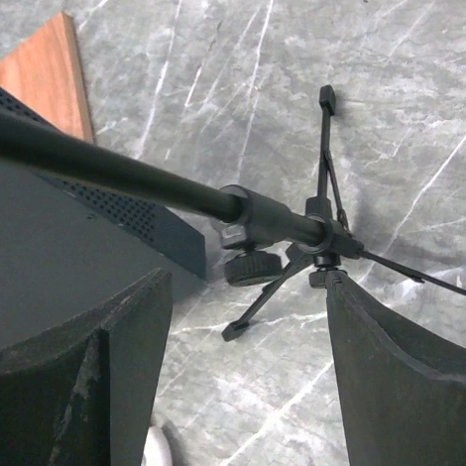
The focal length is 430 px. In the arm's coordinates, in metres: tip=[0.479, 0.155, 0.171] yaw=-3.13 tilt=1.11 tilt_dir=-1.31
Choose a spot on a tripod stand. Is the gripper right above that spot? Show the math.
Tripod stand: pixel (260, 272)
Spot straight below the gripper: (266, 282)
Offset right in the image ≈ -0.002 m
Offset up in the image ≈ 0.003 m
Image right, in the arm's axes = (cos(yaw), sin(yaw)) = (cos(-3.13), sin(-3.13)) = (-1.000, -0.012)
Image up, in the arm's axes = (-sin(yaw), cos(yaw)) = (0.012, -1.000)
Move = offset right × image right + offset up × image up = -0.002 × (-1.000, -0.012) + 0.003 × (0.012, -1.000) = (0.002, -0.003) m
New position = tip + move = (0.479, 0.155) + (0.002, -0.003) = (0.481, 0.152) m
Distance to move = √(0.002² + (-0.003)²) = 0.004 m
Lined up (within 0.02 m)? 0.004 < 0.02, so yes
